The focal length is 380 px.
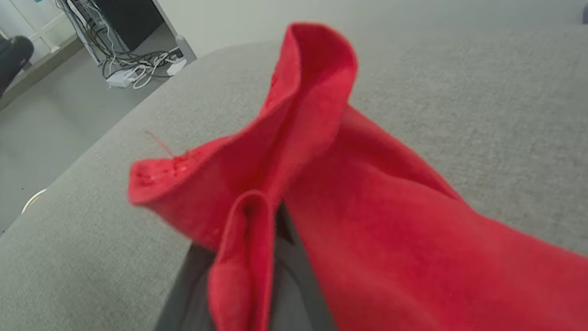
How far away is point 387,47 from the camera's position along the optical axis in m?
0.37

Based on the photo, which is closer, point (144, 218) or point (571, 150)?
point (571, 150)

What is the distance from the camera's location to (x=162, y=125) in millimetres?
398

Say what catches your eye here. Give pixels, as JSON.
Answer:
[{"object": "red garment", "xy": [378, 200]}]

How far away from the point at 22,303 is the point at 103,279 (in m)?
0.08

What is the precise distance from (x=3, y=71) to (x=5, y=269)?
0.23 m

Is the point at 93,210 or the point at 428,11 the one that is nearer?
the point at 93,210

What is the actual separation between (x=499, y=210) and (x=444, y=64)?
6.34 inches

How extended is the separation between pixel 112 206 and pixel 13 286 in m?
0.10

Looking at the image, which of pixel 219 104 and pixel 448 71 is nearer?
pixel 448 71

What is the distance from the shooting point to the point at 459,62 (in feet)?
1.03

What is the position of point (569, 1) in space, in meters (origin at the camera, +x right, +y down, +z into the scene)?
(0.358, -0.214, 0.518)

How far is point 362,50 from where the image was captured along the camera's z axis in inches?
15.18

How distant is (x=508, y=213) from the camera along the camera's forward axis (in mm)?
195

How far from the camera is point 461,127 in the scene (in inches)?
9.90

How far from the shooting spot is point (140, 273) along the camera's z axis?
0.810ft

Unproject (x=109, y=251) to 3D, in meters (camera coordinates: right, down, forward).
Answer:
(-0.140, 0.066, 0.273)

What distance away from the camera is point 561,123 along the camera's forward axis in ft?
0.75
